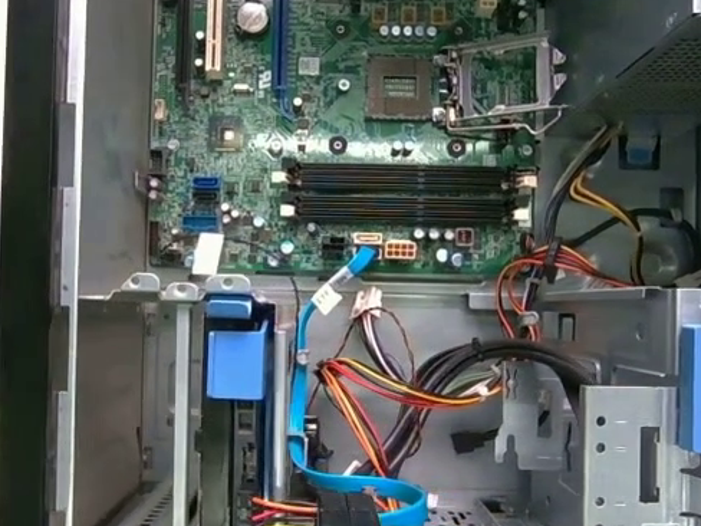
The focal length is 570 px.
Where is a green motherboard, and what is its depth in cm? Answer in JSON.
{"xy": [305, 144], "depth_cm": 36.0}
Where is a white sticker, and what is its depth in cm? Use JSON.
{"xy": [328, 296], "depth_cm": 30.9}
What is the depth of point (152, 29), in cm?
36.5
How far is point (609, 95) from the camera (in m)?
0.30
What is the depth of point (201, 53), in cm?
35.8
